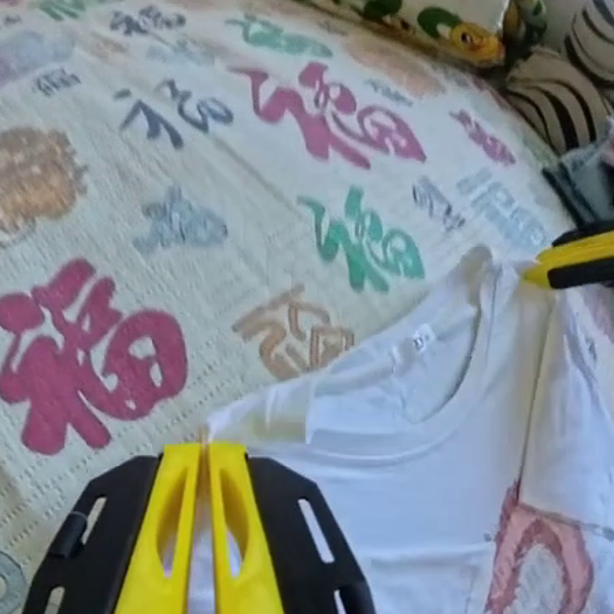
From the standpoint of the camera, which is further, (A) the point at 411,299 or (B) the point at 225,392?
(A) the point at 411,299

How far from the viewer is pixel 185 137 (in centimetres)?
38.3

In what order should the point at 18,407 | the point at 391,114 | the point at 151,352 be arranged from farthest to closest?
the point at 391,114
the point at 151,352
the point at 18,407

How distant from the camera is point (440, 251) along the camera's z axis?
427 millimetres

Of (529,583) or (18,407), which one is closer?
(18,407)

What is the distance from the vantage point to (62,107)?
1.201 ft

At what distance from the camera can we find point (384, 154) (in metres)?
0.486

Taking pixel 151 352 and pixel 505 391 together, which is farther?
pixel 505 391

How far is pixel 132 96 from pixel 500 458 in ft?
1.783

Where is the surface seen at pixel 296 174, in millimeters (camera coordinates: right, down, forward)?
(-5, -136, 402)

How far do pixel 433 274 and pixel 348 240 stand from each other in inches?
3.77

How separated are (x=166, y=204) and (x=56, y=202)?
0.098m

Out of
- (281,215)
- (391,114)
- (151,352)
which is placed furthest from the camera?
(391,114)

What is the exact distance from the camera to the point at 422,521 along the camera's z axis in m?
0.280

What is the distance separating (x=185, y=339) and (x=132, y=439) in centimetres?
8.4

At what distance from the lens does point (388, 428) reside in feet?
0.984

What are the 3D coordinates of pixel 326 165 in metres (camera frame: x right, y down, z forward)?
(0.027, -0.156, 0.429)

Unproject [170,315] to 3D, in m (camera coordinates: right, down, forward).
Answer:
(-0.100, 0.004, 0.279)

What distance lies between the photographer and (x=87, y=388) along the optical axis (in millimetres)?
228

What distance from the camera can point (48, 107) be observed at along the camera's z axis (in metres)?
0.361

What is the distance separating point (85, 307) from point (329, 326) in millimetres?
192

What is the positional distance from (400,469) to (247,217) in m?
0.250

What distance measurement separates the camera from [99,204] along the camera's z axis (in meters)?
0.309
